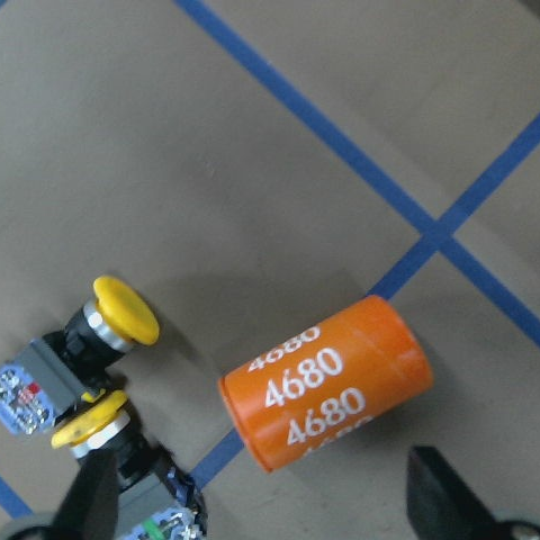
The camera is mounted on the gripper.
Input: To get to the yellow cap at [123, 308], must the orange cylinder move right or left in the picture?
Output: Left.
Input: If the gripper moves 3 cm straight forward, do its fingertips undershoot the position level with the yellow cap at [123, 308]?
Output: Yes.
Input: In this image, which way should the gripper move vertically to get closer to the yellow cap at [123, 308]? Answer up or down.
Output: Up.
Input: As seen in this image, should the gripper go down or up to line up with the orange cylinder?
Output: Up.
